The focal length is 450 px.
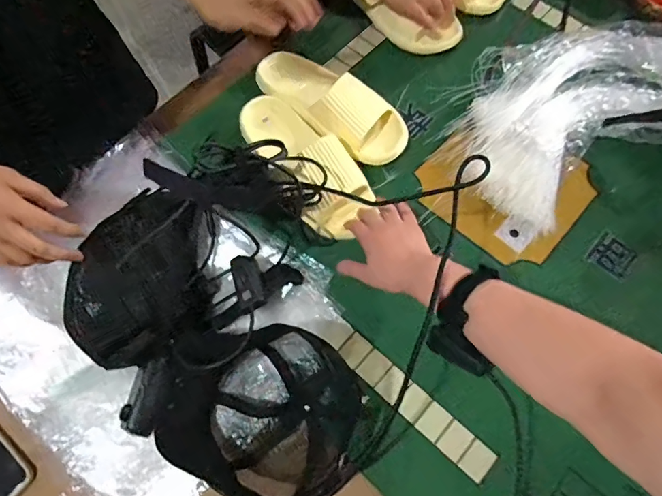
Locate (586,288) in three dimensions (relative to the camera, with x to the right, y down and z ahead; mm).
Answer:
(354, 56, 629)

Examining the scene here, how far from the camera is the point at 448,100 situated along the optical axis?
72.3cm

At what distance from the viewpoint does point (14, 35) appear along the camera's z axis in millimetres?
586

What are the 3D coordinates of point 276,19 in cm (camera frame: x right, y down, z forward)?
(-6.3, -26.5, 52.6)

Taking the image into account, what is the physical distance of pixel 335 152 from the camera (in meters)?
0.63

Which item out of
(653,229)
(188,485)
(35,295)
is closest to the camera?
(188,485)

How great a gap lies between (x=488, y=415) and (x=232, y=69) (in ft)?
2.17

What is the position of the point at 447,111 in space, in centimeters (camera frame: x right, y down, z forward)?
(18.3, -21.5, 71.5)

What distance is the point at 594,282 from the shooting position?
0.63m

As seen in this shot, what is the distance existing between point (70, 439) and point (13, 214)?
27.9cm

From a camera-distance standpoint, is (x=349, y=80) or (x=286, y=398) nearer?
(x=286, y=398)

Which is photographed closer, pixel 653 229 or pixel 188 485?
pixel 188 485

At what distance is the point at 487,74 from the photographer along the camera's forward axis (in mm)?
733

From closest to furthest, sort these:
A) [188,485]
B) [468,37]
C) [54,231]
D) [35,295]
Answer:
[54,231], [188,485], [35,295], [468,37]

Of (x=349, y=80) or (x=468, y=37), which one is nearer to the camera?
(x=349, y=80)

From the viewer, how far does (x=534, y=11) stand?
830 mm

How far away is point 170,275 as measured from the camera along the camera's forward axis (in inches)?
21.62

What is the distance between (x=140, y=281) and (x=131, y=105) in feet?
1.05

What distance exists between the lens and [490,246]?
2.104 ft

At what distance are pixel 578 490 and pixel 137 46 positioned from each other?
2.00 m

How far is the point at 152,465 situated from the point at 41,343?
214 mm

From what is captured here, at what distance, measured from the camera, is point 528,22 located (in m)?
0.81

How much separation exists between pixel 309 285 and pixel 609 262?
0.42m
